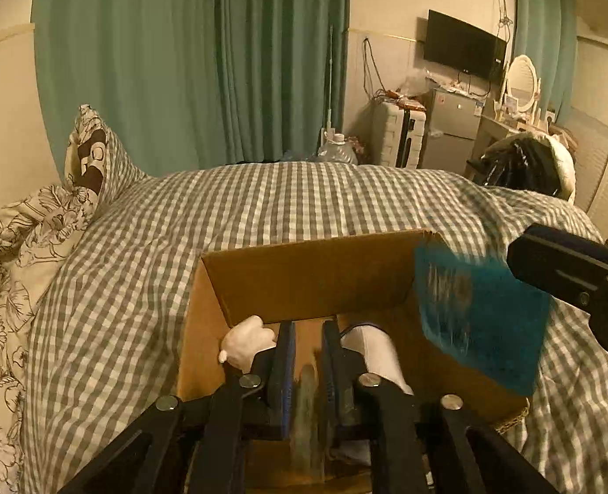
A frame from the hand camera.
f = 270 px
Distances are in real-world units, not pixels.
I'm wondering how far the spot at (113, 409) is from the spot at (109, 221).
That's roughly 312 mm.
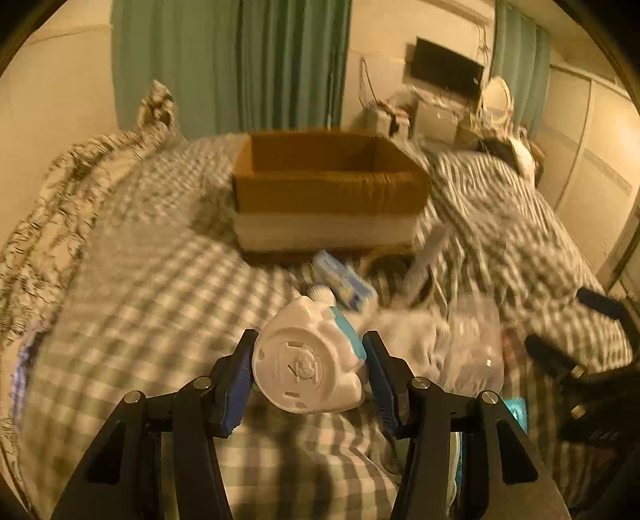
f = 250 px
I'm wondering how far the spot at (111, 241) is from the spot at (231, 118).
That's roughly 1937 mm.
